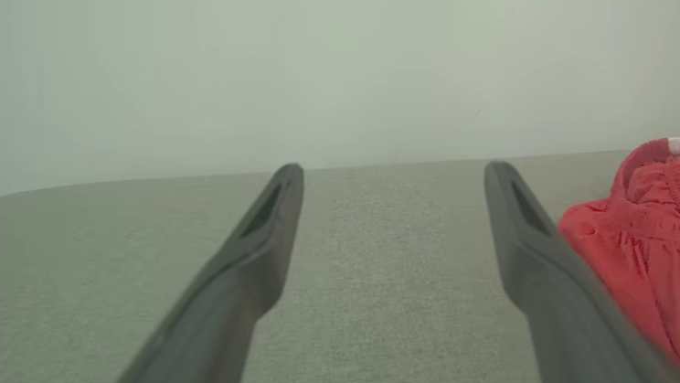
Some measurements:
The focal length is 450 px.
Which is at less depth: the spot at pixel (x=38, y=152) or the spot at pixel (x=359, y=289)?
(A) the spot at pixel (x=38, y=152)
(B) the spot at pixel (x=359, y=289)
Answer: (B) the spot at pixel (x=359, y=289)
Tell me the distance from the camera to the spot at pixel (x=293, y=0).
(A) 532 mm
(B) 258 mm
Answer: (A) 532 mm
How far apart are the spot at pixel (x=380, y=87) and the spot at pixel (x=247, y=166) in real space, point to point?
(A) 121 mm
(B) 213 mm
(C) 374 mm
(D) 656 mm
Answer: (B) 213 mm
